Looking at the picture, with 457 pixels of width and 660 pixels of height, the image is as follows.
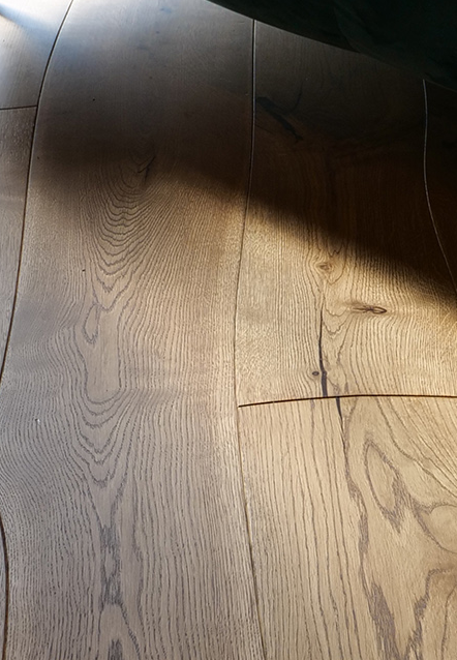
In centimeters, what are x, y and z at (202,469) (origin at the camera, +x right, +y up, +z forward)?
(-2, -10, 89)

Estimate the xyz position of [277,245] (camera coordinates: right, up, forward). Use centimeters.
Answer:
(5, 8, 112)

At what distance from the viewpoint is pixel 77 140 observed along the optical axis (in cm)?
129

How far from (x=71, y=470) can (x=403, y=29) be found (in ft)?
1.54

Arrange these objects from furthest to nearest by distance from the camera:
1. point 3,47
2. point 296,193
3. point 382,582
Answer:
point 3,47
point 296,193
point 382,582

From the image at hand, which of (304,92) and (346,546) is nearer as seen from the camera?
(346,546)

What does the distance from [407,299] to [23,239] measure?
15.0 inches

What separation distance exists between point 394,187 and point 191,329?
1.02ft

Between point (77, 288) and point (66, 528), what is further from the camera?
point (77, 288)

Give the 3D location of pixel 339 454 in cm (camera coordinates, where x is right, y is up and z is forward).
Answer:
(9, -10, 90)

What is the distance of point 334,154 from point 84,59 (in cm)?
38

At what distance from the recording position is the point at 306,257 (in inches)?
43.4

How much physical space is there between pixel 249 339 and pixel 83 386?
0.15 metres

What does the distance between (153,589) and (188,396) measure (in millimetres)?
191

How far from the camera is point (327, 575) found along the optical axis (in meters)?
0.81

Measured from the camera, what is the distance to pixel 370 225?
1.14 m

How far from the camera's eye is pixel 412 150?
125cm

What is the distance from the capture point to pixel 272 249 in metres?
1.11

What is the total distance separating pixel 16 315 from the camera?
1.04 meters

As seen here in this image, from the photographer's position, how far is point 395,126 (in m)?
1.30

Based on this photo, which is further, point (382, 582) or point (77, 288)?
point (77, 288)

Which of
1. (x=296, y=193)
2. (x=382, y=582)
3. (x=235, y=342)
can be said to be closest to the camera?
(x=382, y=582)

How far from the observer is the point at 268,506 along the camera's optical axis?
862mm
